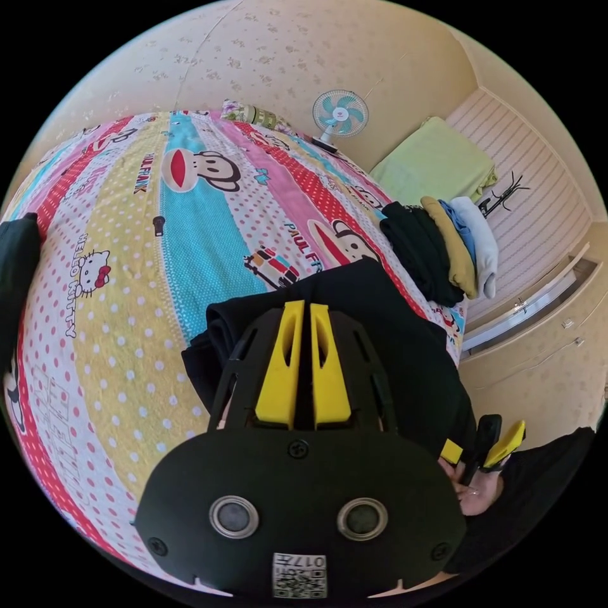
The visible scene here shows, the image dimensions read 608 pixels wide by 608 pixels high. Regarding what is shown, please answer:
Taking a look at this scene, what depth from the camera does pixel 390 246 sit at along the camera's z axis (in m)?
0.519

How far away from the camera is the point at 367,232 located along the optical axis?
480 millimetres

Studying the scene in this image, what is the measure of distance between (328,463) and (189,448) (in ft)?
0.152

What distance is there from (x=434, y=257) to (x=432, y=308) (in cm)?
16.2

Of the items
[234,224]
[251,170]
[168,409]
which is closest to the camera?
[168,409]

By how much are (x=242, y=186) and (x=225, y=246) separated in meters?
0.200

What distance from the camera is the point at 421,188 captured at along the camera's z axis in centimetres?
151.5

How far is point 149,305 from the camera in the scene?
0.139m

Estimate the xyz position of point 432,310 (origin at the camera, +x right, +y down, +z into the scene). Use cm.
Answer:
(37.8, -0.1, 46.0)

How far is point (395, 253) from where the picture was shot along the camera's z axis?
20.66 inches

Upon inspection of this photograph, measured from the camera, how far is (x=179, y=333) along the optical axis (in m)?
0.145

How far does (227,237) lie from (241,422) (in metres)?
0.251

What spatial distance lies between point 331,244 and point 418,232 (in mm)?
377

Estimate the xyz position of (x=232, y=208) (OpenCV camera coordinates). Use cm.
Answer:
(-13.1, -17.9, 27.0)

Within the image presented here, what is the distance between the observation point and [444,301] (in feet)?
1.637

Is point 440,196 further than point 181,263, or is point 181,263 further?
point 440,196

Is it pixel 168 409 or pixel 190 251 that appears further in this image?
pixel 190 251

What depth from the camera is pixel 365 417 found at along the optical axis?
59mm

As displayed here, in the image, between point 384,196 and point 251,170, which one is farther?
point 384,196

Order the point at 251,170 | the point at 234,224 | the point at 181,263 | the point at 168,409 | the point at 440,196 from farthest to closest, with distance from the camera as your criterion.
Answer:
the point at 440,196
the point at 251,170
the point at 234,224
the point at 181,263
the point at 168,409

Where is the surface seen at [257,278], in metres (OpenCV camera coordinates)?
(-0.066, -0.042, 0.230)

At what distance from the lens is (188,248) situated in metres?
0.193

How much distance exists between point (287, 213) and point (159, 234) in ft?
0.824
